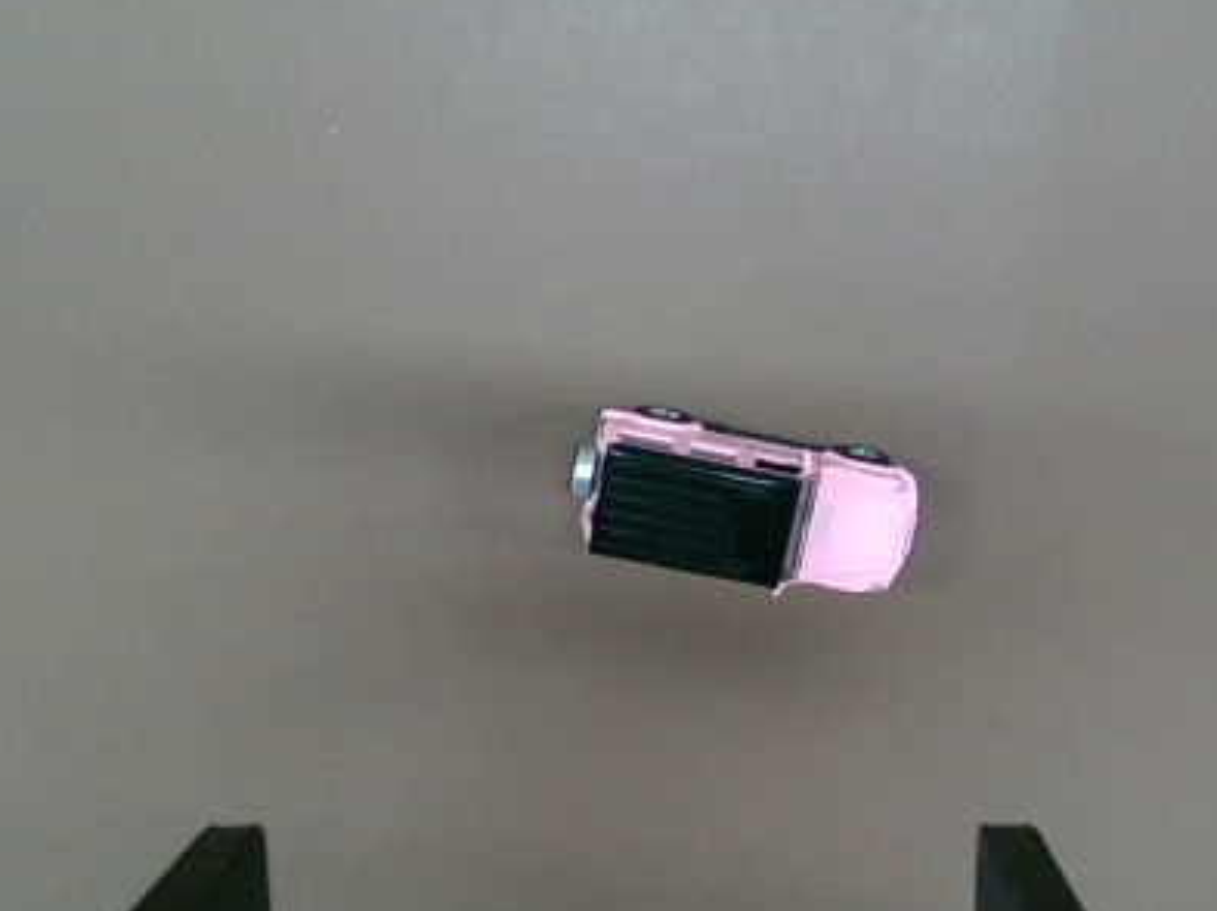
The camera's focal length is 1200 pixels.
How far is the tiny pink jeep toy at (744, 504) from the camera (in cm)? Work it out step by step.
True size ~ 12.9 cm
Opposite edges: (574, 470), (911, 538)
Apparent size = sqrt((911 - 574)**2 + (538 - 470)**2) = 344 px
Depth = focal length * true size / apparent size = 1200 * 12.9 / 344 = 45.0 cm
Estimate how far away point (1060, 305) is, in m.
0.464
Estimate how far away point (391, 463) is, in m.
0.478
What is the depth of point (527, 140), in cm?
45.4
